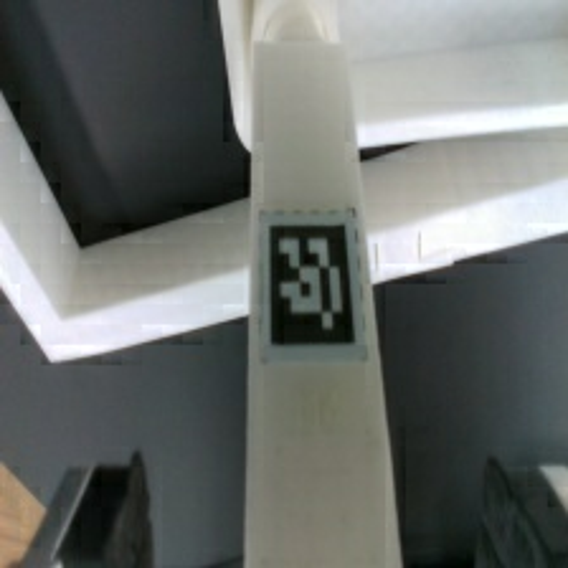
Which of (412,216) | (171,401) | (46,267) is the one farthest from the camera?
(171,401)

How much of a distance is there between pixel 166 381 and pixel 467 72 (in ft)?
0.743

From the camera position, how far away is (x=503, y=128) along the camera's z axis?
176 mm

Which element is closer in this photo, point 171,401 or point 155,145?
point 155,145

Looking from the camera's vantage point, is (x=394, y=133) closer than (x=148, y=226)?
Yes

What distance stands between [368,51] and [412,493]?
0.271 meters

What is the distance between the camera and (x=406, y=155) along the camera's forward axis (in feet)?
0.642

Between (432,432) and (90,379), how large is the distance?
265mm

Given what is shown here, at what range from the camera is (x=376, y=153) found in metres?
0.203

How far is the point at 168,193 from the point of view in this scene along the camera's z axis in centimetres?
21.6

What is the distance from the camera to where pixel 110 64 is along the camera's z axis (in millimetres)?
184

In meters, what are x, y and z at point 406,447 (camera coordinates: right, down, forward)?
(0.100, 0.079, 0.337)

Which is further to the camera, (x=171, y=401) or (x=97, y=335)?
(x=171, y=401)

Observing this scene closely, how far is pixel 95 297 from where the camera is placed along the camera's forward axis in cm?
21.8

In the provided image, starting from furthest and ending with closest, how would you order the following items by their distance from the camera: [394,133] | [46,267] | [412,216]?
[46,267], [412,216], [394,133]

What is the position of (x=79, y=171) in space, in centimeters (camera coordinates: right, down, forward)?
(-10.9, -3.2, 21.0)

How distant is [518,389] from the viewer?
0.299 m

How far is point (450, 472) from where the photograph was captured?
1.164ft

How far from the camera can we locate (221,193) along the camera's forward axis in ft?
0.709

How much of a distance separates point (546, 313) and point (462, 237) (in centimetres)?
11.3

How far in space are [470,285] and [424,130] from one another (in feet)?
0.353

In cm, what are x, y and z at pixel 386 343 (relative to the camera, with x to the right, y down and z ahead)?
(6.7, 2.5, 27.4)

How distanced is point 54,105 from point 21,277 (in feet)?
0.170
